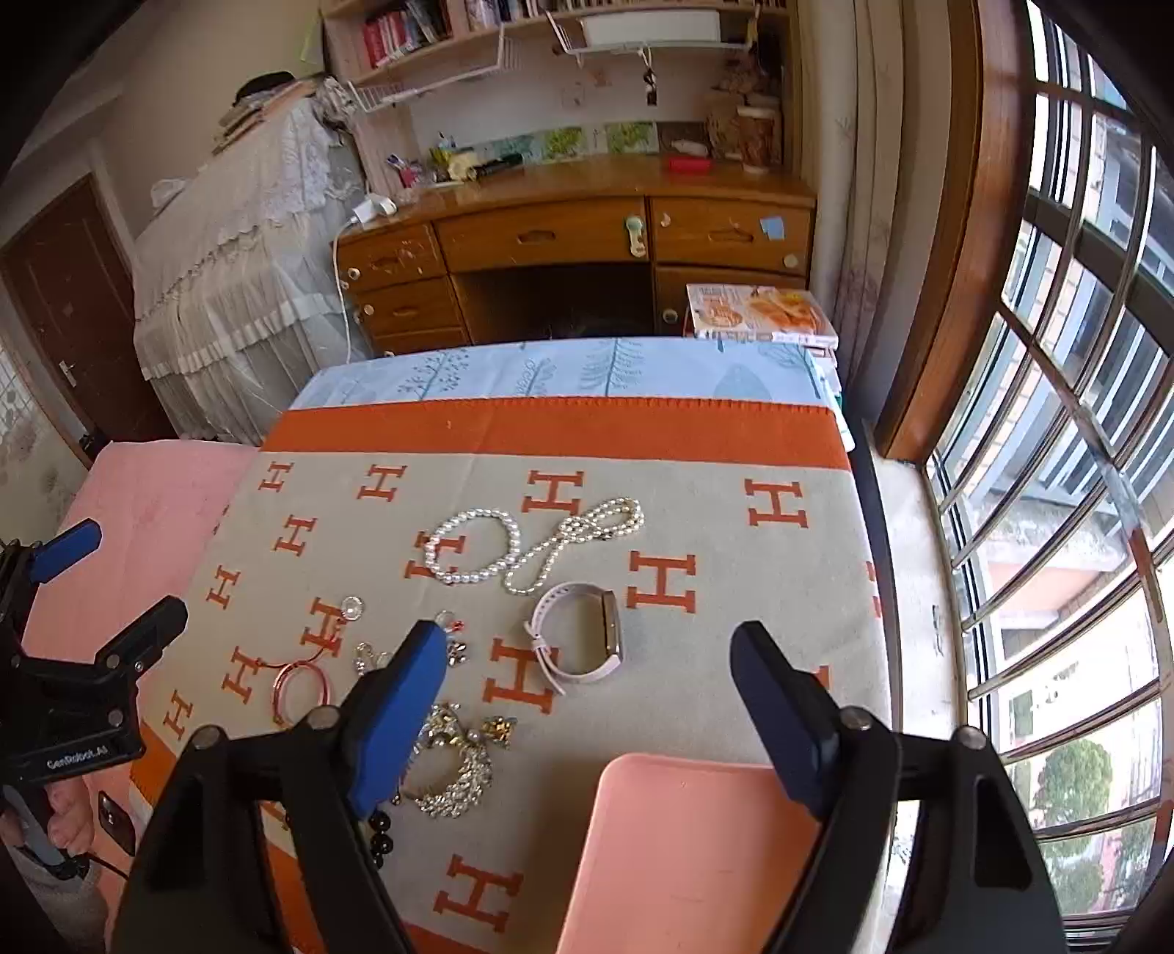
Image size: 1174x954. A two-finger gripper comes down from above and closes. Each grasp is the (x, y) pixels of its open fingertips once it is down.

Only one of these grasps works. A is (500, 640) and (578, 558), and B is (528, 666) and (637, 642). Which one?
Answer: B

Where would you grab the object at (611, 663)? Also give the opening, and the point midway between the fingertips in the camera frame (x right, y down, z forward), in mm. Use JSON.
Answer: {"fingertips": [[522, 657], [635, 605]], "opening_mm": 80, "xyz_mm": [-6, 80, 278]}

